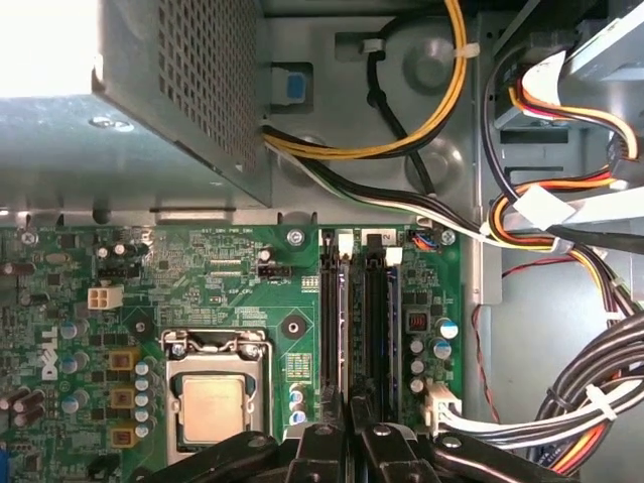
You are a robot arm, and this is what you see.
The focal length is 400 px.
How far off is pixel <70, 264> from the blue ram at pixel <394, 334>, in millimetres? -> 160 millimetres.
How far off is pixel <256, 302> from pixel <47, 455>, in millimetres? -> 128 millimetres.
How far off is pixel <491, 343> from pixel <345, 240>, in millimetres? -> 95 millimetres.
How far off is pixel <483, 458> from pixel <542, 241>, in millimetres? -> 111 millimetres.
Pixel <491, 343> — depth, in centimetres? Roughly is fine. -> 20 centimetres.
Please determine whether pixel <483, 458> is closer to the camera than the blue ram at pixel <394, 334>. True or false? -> True.
